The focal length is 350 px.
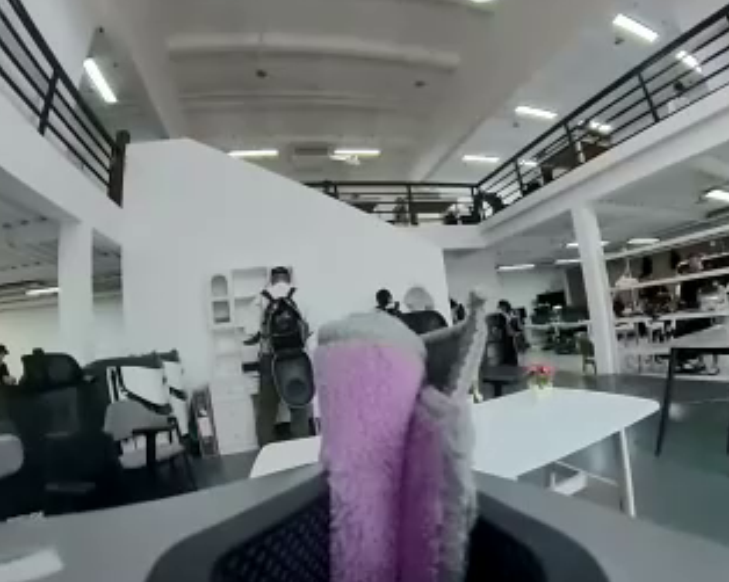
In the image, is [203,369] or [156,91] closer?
[203,369]

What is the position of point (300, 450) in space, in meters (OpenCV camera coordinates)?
(-0.208, 0.510, 1.059)

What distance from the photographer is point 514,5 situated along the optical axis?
474.9 cm

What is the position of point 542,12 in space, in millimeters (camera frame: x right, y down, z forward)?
(2758, -4484, 4348)

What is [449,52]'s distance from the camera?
20.543ft

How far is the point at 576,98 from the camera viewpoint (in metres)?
6.48

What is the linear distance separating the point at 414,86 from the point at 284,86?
2.78 meters

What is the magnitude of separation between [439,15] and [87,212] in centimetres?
633.1

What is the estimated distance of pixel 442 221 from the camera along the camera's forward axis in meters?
6.64

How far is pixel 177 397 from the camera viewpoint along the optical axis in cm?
316.1

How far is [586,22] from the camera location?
376.0 cm

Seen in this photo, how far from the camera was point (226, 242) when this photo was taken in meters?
3.93

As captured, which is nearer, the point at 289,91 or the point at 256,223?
the point at 256,223

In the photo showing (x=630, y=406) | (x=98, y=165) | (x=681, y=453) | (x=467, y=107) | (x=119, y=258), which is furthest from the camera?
(x=467, y=107)

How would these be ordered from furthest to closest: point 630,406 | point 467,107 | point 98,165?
1. point 467,107
2. point 98,165
3. point 630,406

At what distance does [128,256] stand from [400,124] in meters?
6.94

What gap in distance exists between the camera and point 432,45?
6.07 metres

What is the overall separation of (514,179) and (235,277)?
17.535ft

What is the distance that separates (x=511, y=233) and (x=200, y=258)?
487.9 centimetres

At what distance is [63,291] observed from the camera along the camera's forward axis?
269.8cm

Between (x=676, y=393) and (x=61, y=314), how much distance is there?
615.9cm

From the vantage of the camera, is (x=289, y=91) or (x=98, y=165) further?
(x=289, y=91)

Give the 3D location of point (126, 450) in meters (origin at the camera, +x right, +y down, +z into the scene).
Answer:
(-1.801, 1.189, 2.251)
